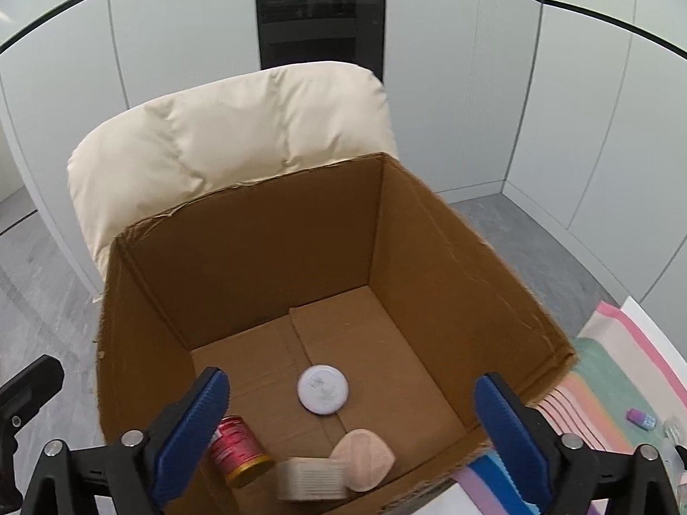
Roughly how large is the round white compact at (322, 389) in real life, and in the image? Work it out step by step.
True span: about 5.8 cm
Endpoints: (304, 371), (340, 407)
Span in the image = sqrt((340 - 304)^2 + (407 - 371)^2) = 51 px
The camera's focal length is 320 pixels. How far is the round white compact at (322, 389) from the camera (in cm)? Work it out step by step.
Depth = focal length * true span / span in the image = 320 * 5.8 / 51 = 36.4 cm
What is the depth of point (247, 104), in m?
0.394
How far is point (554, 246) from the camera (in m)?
1.188
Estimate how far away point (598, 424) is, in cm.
27.9
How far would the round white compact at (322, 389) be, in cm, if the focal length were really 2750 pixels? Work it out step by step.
Depth = focal length * true span / span in the image = 2750 * 5.8 / 51 = 312.7 cm
